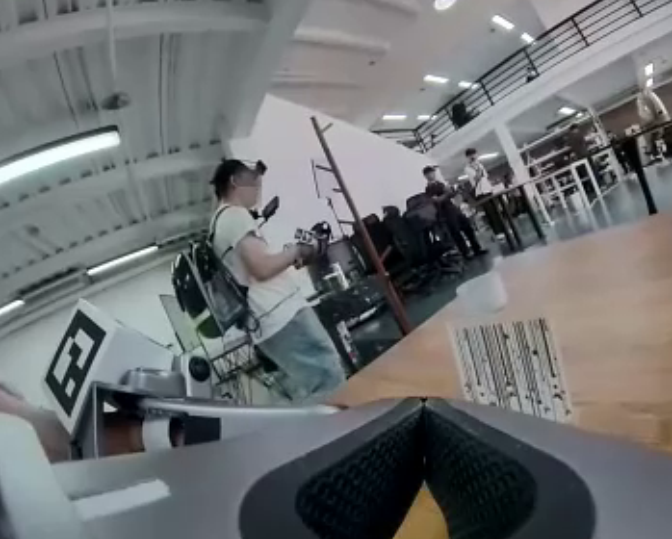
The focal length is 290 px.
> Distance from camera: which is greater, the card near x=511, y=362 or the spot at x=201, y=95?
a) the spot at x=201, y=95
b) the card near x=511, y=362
a)
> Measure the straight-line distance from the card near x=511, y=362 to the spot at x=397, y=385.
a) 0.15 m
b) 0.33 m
b)
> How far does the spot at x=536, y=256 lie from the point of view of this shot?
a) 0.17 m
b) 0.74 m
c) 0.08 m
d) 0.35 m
b)
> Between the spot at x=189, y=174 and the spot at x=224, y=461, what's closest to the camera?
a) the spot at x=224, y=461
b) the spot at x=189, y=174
a)
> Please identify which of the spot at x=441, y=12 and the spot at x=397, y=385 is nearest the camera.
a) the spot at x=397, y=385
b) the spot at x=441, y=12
a)
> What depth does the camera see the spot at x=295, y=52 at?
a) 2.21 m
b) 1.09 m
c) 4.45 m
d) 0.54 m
c)
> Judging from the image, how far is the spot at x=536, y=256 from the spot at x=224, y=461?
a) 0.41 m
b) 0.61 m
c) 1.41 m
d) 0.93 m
d)
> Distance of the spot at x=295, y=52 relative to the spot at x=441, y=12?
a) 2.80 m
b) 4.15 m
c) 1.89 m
a)
